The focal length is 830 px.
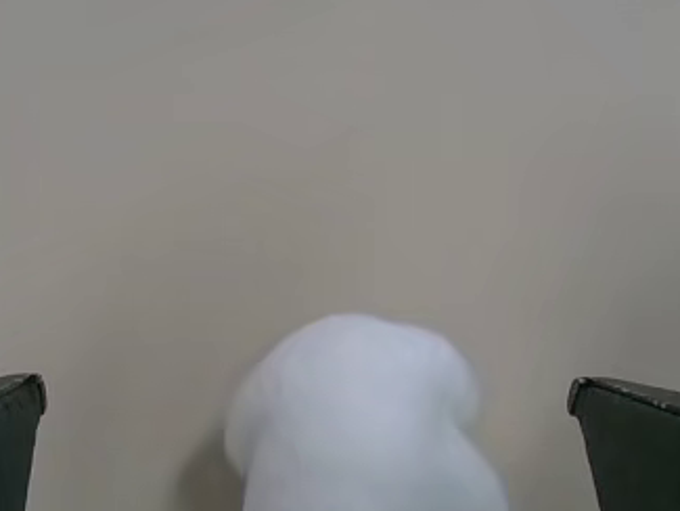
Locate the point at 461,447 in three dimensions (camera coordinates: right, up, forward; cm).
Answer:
(2.5, -3.9, 16.9)

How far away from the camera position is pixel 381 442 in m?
0.159

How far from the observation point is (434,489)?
0.525 feet

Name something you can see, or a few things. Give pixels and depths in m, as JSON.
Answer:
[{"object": "small white fluffy pom-pom charm", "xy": [367, 493], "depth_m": 0.156}]

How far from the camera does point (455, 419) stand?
17.7 cm

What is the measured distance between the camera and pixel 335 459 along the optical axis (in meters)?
0.157

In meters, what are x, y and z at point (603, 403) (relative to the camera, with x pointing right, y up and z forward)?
(0.031, -0.018, 0.101)

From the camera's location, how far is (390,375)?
0.545 ft

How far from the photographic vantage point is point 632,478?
0.093 meters

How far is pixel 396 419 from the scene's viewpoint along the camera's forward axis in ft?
0.529

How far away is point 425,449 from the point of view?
0.530 ft
